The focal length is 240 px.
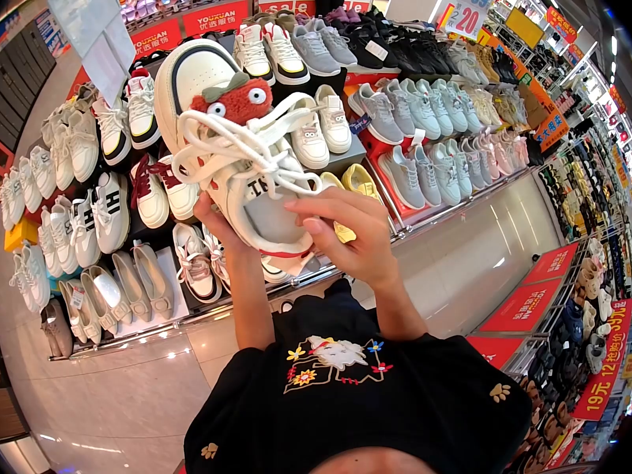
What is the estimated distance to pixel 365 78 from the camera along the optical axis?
77.3cm

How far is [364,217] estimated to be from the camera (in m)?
0.196

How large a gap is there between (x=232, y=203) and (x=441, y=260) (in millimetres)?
1895

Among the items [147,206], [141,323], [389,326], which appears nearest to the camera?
[389,326]

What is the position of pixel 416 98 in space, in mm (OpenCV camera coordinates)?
(381, -513, 747)

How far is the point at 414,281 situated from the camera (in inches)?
63.60

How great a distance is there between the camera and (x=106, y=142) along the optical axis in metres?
0.428

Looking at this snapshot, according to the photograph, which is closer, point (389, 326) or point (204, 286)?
point (389, 326)

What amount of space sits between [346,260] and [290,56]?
0.638 m

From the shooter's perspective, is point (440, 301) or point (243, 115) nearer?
point (243, 115)

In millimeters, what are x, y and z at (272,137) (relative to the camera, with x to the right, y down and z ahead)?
(-30, -70, 160)

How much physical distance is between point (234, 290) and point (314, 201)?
0.707 feet

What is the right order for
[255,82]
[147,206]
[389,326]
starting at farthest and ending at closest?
[147,206]
[389,326]
[255,82]

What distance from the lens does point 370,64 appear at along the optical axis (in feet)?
2.201

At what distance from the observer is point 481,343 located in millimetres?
1213

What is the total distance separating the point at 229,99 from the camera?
145 millimetres

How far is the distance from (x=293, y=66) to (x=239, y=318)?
63.8 cm

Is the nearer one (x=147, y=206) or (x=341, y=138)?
(x=147, y=206)

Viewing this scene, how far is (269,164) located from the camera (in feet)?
0.528

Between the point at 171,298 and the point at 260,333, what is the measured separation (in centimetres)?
40.5

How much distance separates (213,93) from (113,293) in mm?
721

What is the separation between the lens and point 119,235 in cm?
49.6

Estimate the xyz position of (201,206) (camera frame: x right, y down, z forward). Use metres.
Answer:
(-0.121, -0.032, 0.237)
